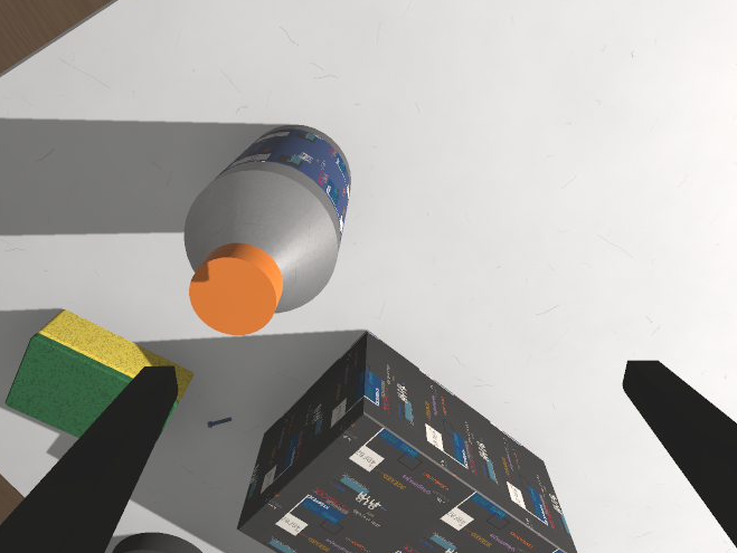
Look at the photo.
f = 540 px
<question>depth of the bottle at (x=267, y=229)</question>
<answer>19.9 cm.</answer>
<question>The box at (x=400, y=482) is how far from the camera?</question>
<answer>30.9 cm.</answer>
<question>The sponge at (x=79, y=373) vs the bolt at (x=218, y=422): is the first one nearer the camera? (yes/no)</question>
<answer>Yes.</answer>
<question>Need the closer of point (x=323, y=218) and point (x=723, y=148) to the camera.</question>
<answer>Point (x=323, y=218).</answer>
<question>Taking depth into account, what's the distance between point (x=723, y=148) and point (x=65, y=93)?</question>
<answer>37.6 cm.</answer>
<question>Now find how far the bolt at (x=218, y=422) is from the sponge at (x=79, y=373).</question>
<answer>10.4 cm.</answer>
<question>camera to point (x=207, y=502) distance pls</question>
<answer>44.0 cm.</answer>
